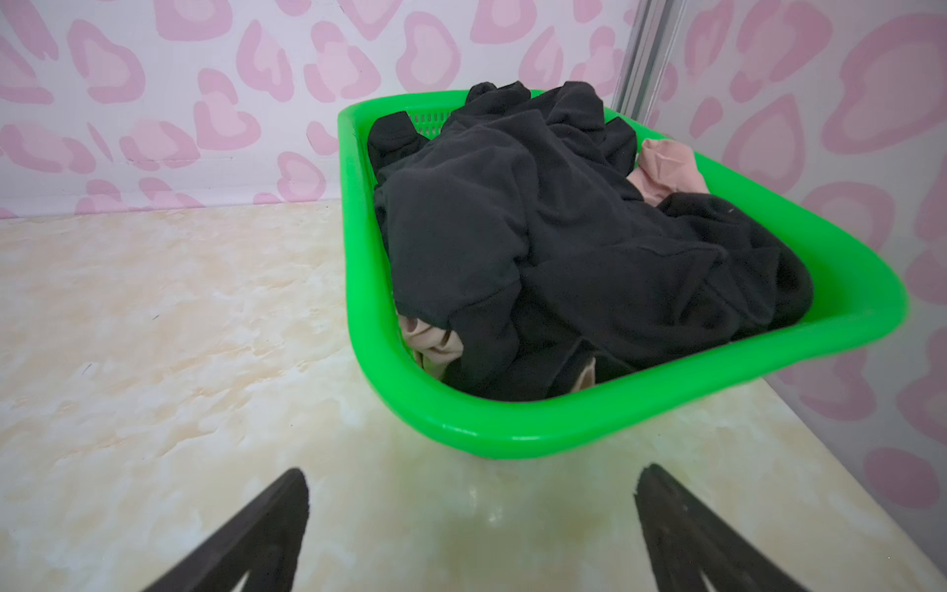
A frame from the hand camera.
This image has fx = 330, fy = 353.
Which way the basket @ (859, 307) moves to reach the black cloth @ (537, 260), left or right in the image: left.
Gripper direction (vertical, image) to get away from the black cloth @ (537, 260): down.
